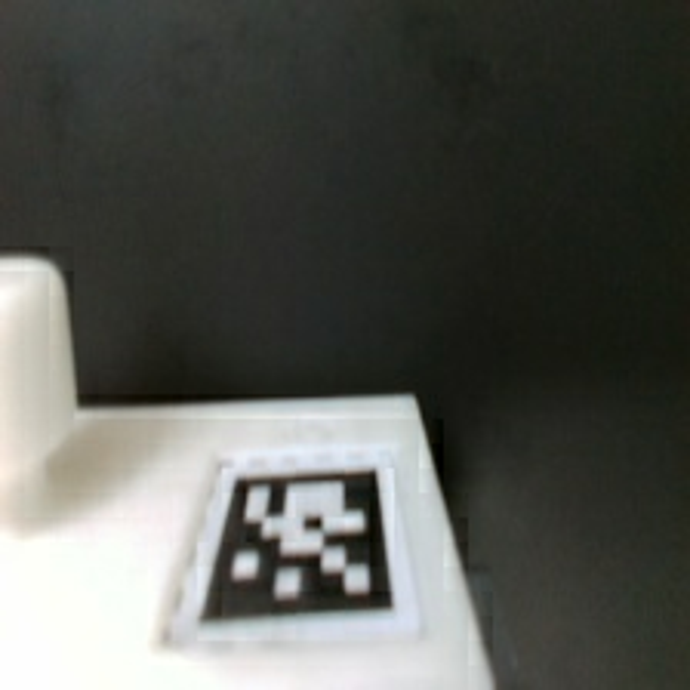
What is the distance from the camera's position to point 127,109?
92 mm

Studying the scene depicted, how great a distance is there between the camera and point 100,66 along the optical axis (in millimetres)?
90

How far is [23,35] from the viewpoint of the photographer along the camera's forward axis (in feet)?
0.294

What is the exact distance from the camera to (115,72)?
0.091 m

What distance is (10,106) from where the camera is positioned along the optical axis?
9.1 cm

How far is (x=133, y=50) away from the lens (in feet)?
0.295

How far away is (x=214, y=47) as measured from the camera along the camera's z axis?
9.0 centimetres

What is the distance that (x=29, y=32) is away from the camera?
89mm
